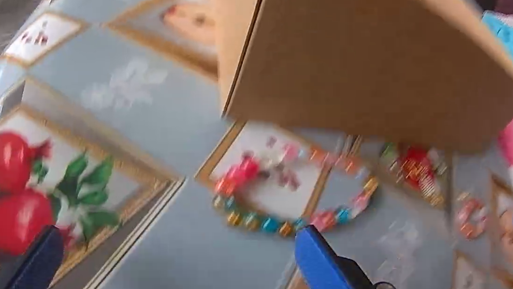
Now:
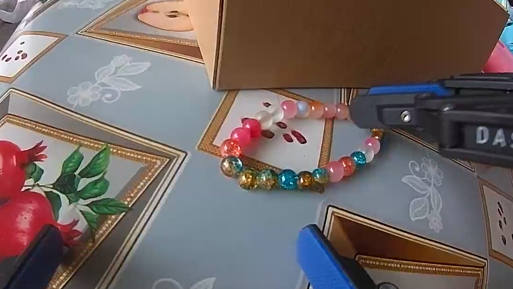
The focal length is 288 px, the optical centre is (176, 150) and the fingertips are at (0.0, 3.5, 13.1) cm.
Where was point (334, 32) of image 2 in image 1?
[352, 87]
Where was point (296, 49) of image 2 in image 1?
[310, 96]
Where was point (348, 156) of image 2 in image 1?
[333, 210]
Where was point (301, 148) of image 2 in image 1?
[291, 194]
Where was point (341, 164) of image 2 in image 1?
[324, 217]
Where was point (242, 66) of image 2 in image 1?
[255, 100]
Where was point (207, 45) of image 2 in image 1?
[226, 70]
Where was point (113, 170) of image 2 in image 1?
[114, 182]
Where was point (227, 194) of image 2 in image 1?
[213, 227]
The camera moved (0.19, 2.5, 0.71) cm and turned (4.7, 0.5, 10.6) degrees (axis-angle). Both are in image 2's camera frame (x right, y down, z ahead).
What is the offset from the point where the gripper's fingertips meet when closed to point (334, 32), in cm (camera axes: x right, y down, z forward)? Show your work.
Match in image 1: (352, 87)
Lens distortion: too large to triangulate
Depth by eye ~ 13.6 cm
Right of the camera ~ 9.0 cm
Down from the camera ~ -6.7 cm
From the fingertips = (right, down, depth) - fingertips = (9.0, -6.7, 13.6) - (0.0, 3.5, 13.1) = (9.0, -10.2, 0.5) cm
Between the fingers? no
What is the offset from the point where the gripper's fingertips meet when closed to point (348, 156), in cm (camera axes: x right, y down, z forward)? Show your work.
Match in image 1: (333, 210)
Lens distortion: large, but it mostly cancels out here
With the camera's turn undone = (333, 210) rotated by (-4.7, -0.5, -10.6) degrees = (343, 204)
Shift in y = 204 - 156 = 48 px
Pixels from centre = 204 - 150 = 54 px
Depth = (focal length * move down - pixels from centre * move ahead) / shift = (288 * 2.5 - 54 * 0.71) / 48 = (720 - 38.34) / 48 = 681.66 / 48 = 14.2 cm
Right of the camera ~ 9.8 cm
Down from the camera ~ 0.3 cm
From the fingertips = (right, down, depth) - fingertips = (9.8, 0.3, 14.2) - (0.0, 3.5, 13.1) = (9.8, -3.2, 1.1) cm
Between the fingers? no
